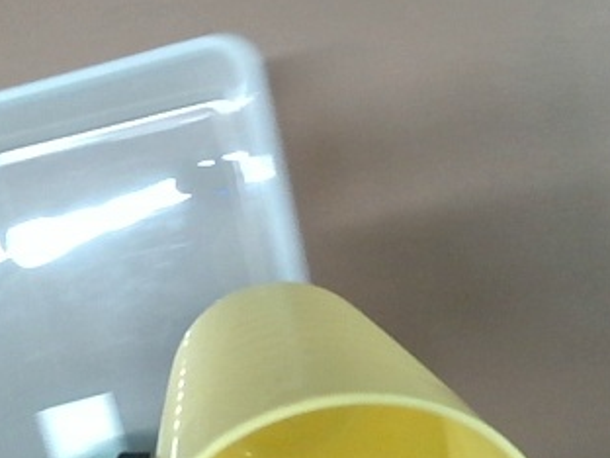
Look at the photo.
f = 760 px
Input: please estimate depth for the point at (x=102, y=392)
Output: Approx. 36.6 centimeters.
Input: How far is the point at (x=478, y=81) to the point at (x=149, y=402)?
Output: Approx. 22.1 centimeters.
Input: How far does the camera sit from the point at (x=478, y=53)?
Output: Approx. 37.1 centimeters.
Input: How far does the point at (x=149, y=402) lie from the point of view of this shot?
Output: Approx. 36.8 centimeters.
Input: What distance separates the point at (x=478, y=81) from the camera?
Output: Approx. 37.1 centimeters.
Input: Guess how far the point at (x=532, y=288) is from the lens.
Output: Approx. 37.9 centimeters.
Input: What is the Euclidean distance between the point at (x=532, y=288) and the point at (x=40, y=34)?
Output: Approx. 26.7 centimeters.
